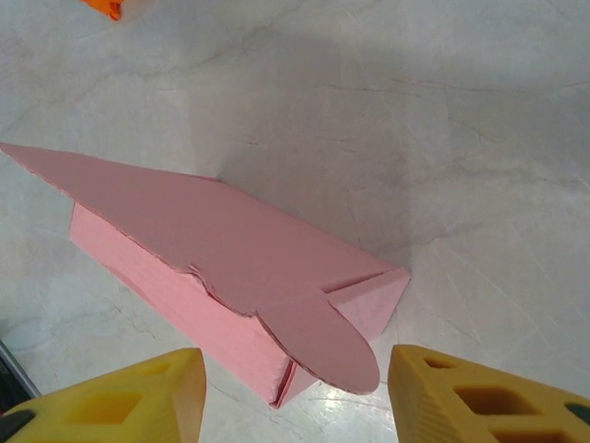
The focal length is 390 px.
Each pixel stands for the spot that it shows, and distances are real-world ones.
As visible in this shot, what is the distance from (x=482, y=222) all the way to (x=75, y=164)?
0.195 meters

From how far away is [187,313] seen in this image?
0.506ft

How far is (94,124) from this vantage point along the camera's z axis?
1.214 feet

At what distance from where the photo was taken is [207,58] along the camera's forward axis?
0.294m

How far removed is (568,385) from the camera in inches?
6.86

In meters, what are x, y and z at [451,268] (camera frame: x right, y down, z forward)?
(0.081, 0.024, 0.201)

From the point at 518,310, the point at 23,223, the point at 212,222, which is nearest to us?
the point at 212,222

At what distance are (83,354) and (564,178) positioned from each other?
0.412 m

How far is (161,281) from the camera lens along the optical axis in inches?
6.38

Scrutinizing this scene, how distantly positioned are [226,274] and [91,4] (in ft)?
1.178

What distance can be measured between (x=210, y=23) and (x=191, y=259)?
0.801ft

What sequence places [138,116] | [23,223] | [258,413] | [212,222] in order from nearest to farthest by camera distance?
[212,222] → [258,413] → [138,116] → [23,223]

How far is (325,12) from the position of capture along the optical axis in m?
0.242

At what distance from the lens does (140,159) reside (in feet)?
1.093

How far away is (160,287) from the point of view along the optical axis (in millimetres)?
163

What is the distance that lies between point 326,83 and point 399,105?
50 millimetres

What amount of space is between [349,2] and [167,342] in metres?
0.278

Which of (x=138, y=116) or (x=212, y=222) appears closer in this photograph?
(x=212, y=222)

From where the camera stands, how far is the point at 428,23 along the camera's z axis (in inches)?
8.27

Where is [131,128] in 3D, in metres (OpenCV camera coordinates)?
(-0.146, -0.083, 0.341)

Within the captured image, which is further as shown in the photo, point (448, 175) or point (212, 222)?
point (448, 175)

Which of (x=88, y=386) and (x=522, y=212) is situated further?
(x=522, y=212)

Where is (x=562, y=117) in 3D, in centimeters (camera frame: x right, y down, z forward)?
(12.3, -4.8, 17.8)
